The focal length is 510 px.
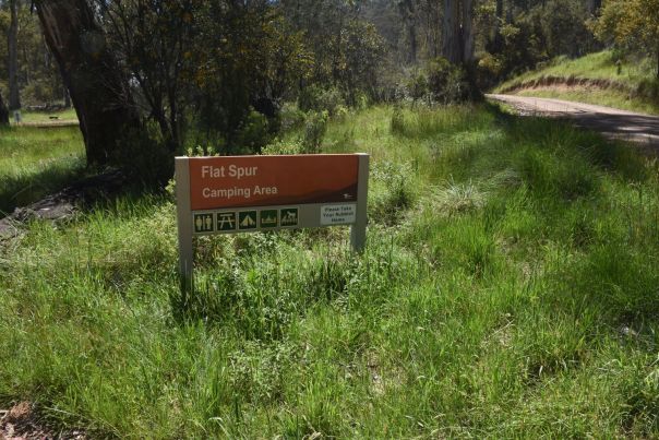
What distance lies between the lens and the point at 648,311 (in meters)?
3.07

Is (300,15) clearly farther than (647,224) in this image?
Yes

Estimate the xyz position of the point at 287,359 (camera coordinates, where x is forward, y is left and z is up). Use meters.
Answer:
(2.76, 0.23, -0.75)

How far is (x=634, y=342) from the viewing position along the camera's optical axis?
9.09 ft

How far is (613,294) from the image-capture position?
319 cm

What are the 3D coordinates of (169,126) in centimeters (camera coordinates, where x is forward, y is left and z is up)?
(888, 276, 162)

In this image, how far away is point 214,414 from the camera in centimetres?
244

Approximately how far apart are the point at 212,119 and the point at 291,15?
44.9 feet

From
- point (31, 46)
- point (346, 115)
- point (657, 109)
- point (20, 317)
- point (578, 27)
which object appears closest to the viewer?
point (20, 317)

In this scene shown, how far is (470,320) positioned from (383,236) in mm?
1704

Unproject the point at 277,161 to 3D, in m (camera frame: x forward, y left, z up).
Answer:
(3.57, 0.36, 0.41)

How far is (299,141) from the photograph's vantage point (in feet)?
27.1

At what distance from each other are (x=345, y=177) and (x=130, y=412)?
216 centimetres

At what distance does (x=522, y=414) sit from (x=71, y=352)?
2.36 m

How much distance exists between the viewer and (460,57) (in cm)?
1658

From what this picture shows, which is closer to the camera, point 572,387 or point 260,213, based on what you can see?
point 572,387

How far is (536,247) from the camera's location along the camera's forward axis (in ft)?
13.5

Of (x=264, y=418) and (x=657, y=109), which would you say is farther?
(x=657, y=109)

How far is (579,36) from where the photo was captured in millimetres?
42844

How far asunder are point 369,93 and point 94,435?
17385 mm

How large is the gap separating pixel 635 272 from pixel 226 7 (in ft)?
24.8

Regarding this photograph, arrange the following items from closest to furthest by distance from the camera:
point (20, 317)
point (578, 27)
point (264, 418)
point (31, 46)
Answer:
point (264, 418)
point (20, 317)
point (578, 27)
point (31, 46)

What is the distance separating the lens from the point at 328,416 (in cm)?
237
